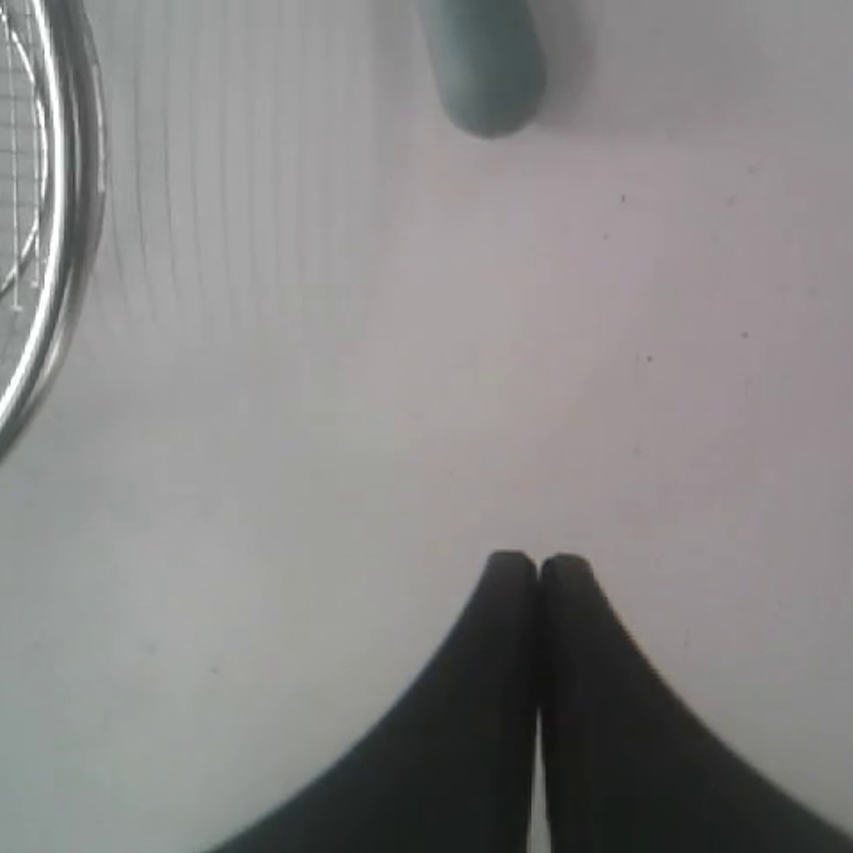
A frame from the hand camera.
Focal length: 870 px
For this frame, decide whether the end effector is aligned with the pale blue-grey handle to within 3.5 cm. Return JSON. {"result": false}
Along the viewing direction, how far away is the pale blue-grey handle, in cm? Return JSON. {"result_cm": 18.8}
